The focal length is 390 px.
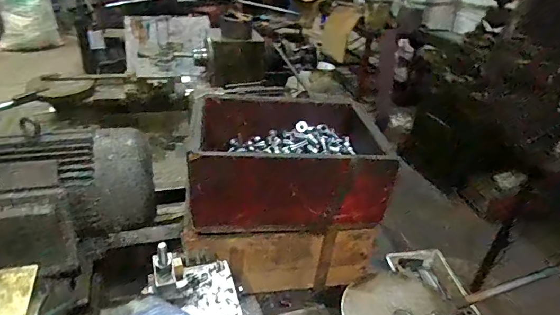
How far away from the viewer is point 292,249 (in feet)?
2.377

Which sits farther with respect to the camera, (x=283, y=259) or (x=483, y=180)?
(x=483, y=180)

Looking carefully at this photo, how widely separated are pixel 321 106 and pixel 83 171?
475mm

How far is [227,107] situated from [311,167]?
0.275 metres

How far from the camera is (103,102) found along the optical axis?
1.275 m

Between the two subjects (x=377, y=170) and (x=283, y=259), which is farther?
(x=283, y=259)

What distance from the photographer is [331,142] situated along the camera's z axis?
0.814 m

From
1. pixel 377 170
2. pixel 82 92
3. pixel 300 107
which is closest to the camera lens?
pixel 377 170

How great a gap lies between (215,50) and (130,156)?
694 mm

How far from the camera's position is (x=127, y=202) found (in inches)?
26.87

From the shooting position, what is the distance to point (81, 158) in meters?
0.663

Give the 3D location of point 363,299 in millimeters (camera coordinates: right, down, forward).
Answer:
(133, 226, 614)

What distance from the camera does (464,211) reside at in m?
2.178

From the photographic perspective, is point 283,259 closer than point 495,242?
Yes

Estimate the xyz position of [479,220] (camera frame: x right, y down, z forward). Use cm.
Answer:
(110.3, 35.0, 212.2)

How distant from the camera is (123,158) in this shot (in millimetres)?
686

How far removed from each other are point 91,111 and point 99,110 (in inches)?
1.07

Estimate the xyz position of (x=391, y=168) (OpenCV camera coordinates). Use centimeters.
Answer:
(19.0, 1.9, 65.8)

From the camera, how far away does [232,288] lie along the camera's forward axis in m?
0.540

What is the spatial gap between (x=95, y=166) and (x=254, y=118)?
0.326m

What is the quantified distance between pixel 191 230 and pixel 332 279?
0.307 meters

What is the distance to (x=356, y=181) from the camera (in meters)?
0.666

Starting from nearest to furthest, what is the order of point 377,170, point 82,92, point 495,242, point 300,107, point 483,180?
point 377,170
point 300,107
point 82,92
point 495,242
point 483,180
